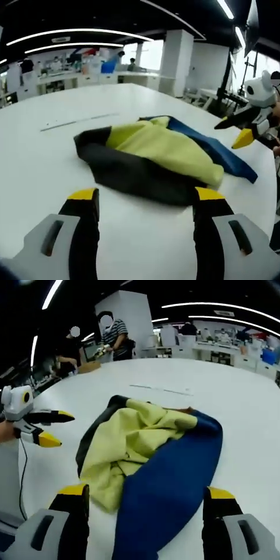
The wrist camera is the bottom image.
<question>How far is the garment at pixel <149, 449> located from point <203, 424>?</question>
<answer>roughly 4.5in</answer>
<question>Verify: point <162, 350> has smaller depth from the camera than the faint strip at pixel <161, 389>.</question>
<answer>no</answer>
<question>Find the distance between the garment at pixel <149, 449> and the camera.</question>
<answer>roughly 7.5in</answer>
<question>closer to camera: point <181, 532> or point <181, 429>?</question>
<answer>point <181, 532></answer>
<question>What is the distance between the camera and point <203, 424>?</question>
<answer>roughly 8.5in</answer>
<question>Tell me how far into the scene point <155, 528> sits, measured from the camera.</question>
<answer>roughly 3.9in</answer>
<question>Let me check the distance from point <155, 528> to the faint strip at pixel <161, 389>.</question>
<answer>roughly 16.5in</answer>
